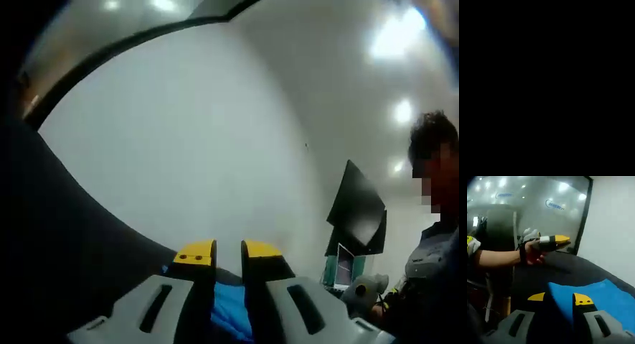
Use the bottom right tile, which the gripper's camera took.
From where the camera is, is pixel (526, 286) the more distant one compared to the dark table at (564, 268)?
No.

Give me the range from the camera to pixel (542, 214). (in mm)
Looks like 724 millimetres.

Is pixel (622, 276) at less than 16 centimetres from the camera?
No.

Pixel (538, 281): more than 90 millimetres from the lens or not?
Yes.

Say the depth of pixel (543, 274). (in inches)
9.9 inches from the camera.

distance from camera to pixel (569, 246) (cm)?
About 97.7 centimetres from the camera.

